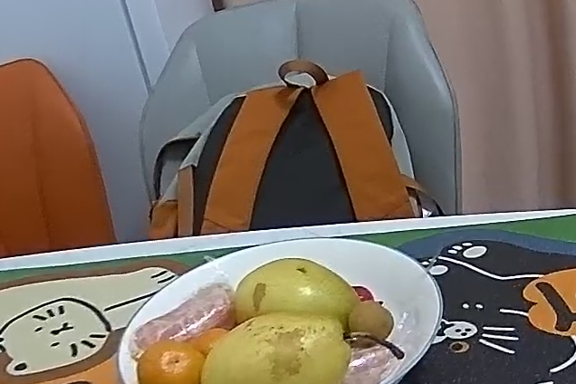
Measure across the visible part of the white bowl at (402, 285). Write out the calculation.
True size: about 20.1 cm
Edge pixels: (116, 358), (439, 322)
Apparent size = sqrt((439 - 116)^2 + (358 - 322)^2) = 325 px
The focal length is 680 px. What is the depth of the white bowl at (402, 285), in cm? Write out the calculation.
Depth = focal length * true size / apparent size = 680 * 20.1 / 325 = 42.1 cm
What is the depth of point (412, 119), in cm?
81.1
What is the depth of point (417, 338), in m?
0.378
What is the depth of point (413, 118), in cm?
81.1
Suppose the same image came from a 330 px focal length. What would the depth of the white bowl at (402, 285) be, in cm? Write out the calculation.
Depth = focal length * true size / apparent size = 330 * 20.1 / 325 = 20.4 cm
